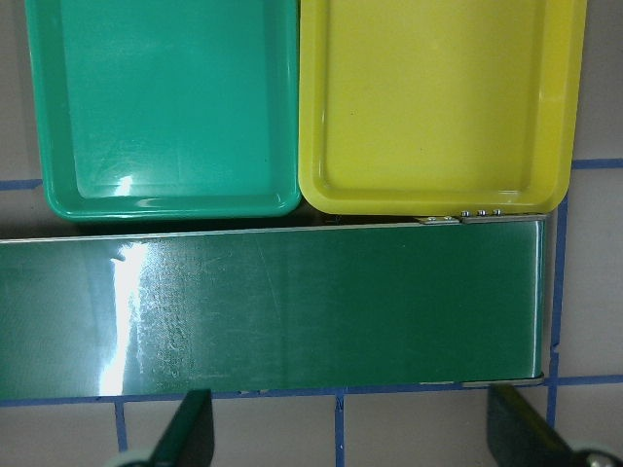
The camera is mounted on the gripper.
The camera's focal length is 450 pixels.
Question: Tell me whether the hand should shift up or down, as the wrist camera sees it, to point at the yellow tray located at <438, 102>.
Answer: Up

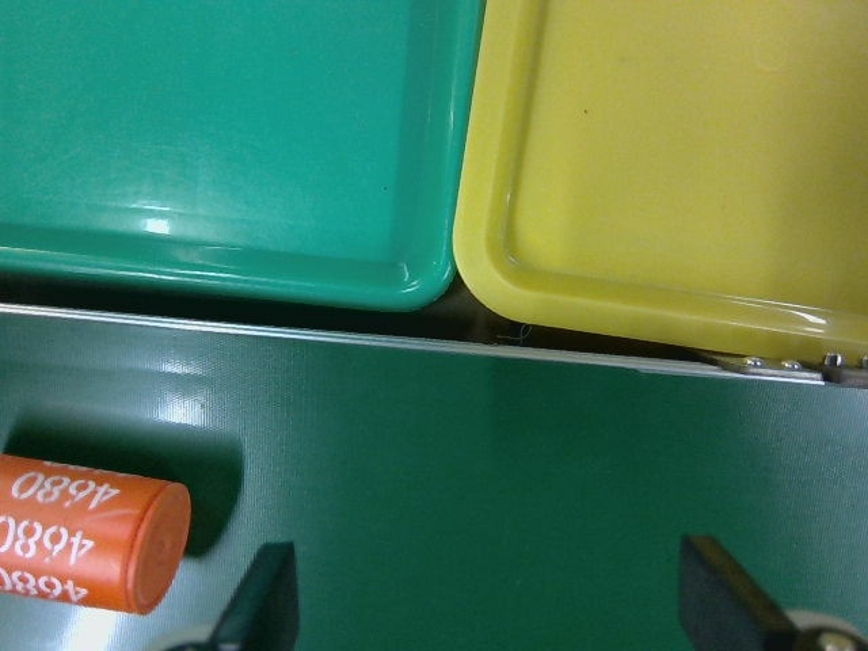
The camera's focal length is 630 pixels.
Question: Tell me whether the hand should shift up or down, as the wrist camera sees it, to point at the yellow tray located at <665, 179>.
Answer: Up

